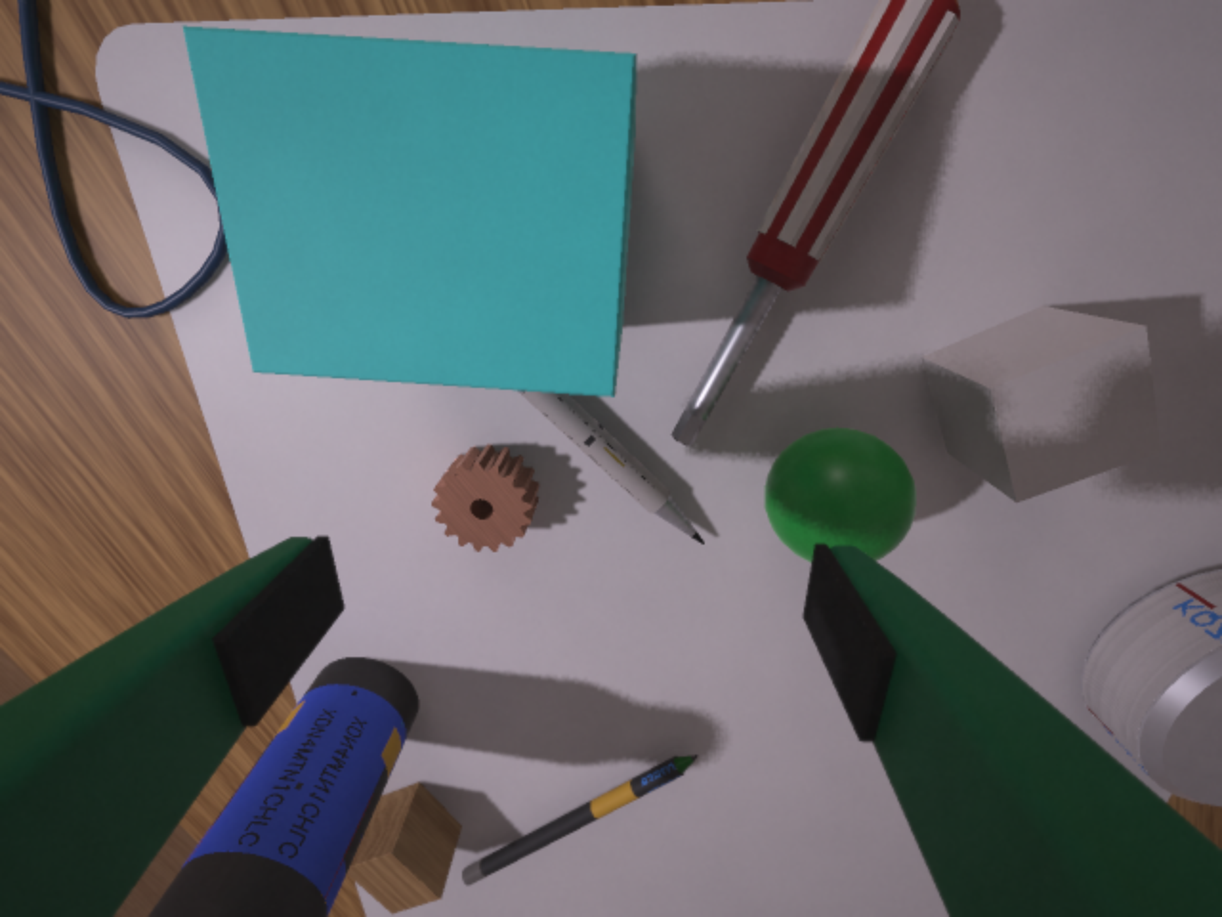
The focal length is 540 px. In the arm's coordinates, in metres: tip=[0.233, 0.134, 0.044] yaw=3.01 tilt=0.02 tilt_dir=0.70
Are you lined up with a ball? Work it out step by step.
Ball: at (841, 493)
Spot straight below the gripper: (594, 446)
Error right in the image ≈ 0.069 m
Error up in the image ≈ -0.001 m
Image right, in the arm's axes = (cos(yaw), sin(yaw)) = (cos(3.01), sin(3.01)) = (-0.991, 0.131)
Image up, in the arm's axes = (-sin(yaw), cos(yaw)) = (-0.131, -0.991)
Move = error right × image right + error up × image up = 0.069 × (-0.991, 0.131) + (-0.001) × (-0.131, -0.991) = (-0.068, 0.010) m
New position = tip + move = (0.233, 0.134) + (-0.068, 0.010) = (0.165, 0.144) m
Distance to move = √((-0.068)² + 0.010²) = 0.069 m
Lined up (within 0.02 m)? 0.069 ≥ 0.02, so no
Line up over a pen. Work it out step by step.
Pen: at (611, 457)
Spot straight below the gripper: (594, 446)
Error right in the image ≈ 0.005 m
Error up in the image ≈ -0.003 m
Image right, in the arm's axes = (cos(yaw), sin(yaw)) = (cos(3.01), sin(3.01)) = (-0.991, 0.131)
Image up, in the arm's axes = (-sin(yaw), cos(yaw)) = (-0.131, -0.991)
Move = error right × image right + error up × image up = 0.005 × (-0.991, 0.131) + (-0.003) × (-0.131, -0.991) = (-0.005, 0.004) m
New position = tip + move = (0.233, 0.134) + (-0.005, 0.004) = (0.228, 0.138) m
Distance to move = √((-0.005)² + 0.004²) = 0.006 m
Already lined up (within 0.02 m)? 0.006 < 0.02, so yes
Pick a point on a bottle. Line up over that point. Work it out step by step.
Bottle: at (302, 801)
Spot straight below the gripper: (594, 446)
Error right in the image ≈ -0.090 m
Error up in the image ≈ -0.103 m
Image right, in the arm's axes = (cos(yaw), sin(yaw)) = (cos(3.01), sin(3.01)) = (-0.991, 0.131)
Image up, in the arm's axes = (-sin(yaw), cos(yaw)) = (-0.131, -0.991)
Move = error right × image right + error up × image up = -0.090 × (-0.991, 0.131) + (-0.103) × (-0.131, -0.991) = (0.103, 0.090) m
New position = tip + move = (0.233, 0.134) + (0.103, 0.090) = (0.336, 0.224) m
Distance to move = √(0.103² + 0.090²) = 0.137 m
Already lined up (within 0.02 m)? 0.137 ≥ 0.02, so no
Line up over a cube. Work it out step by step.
Cube: at (1045, 400)
Spot straight below the gripper: (594, 446)
Error right in the image ≈ 0.117 m
Error up in the image ≈ 0.026 m
Image right, in the arm's axes = (cos(yaw), sin(yaw)) = (cos(3.01), sin(3.01)) = (-0.991, 0.131)
Image up, in the arm's axes = (-sin(yaw), cos(yaw)) = (-0.131, -0.991)
Move = error right × image right + error up × image up = 0.117 × (-0.991, 0.131) + 0.026 × (-0.131, -0.991) = (-0.119, -0.010) m
New position = tip + move = (0.233, 0.134) + (-0.119, -0.010) = (0.114, 0.124) m
Distance to move = √((-0.119)² + (-0.010)²) = 0.119 m
Already lined up (within 0.02 m)? 0.119 ≥ 0.02, so no
